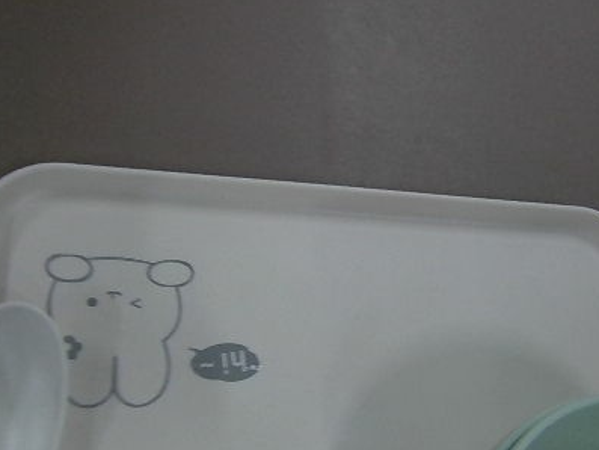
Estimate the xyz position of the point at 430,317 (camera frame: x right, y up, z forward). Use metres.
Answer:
(0.060, -0.043, 0.319)

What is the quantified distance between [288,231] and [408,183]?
0.066 meters

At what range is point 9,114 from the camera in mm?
315

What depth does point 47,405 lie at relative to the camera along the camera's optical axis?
26.8cm

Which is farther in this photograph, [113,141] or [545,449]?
[113,141]

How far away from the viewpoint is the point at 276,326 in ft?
0.998

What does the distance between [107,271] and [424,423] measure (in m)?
0.151

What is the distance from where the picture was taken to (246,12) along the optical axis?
35.6 cm

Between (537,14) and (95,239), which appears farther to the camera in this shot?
(537,14)

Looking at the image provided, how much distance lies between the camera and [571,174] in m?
0.362

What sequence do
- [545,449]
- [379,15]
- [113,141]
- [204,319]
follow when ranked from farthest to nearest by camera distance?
[379,15] → [113,141] → [204,319] → [545,449]

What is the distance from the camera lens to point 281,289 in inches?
12.22

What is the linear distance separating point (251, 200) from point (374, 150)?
0.224ft

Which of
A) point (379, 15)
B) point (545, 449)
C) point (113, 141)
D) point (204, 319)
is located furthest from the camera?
point (379, 15)

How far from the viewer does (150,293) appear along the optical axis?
29.9 centimetres

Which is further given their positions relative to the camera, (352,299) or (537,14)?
(537,14)

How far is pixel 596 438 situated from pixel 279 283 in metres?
0.144

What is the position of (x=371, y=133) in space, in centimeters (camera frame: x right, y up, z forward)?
(3.6, 4.5, 34.7)

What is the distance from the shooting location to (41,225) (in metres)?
0.300

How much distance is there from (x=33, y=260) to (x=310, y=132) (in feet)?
0.451

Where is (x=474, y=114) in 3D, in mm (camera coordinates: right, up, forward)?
(90, 57, 363)

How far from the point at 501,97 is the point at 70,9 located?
0.715 feet

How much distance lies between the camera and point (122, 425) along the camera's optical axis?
279mm
